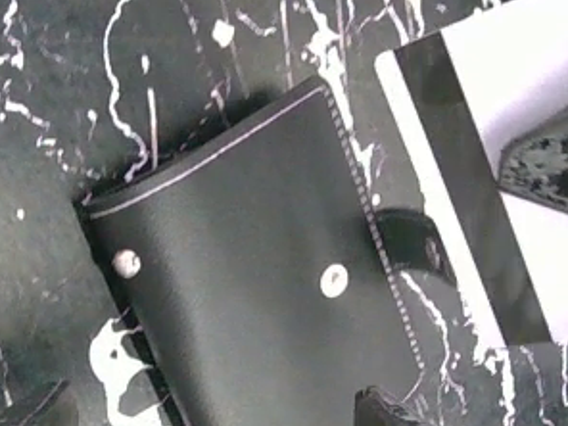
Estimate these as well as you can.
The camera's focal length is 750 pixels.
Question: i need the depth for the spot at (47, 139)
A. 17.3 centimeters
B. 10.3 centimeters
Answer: A

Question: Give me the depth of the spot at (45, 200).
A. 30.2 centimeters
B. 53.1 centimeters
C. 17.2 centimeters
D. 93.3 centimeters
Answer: C

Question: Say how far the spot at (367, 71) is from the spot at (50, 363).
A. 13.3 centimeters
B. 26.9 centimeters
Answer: A

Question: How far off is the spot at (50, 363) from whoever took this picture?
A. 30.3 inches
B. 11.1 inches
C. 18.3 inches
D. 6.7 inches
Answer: D

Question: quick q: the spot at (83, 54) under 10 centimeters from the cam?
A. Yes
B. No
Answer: B

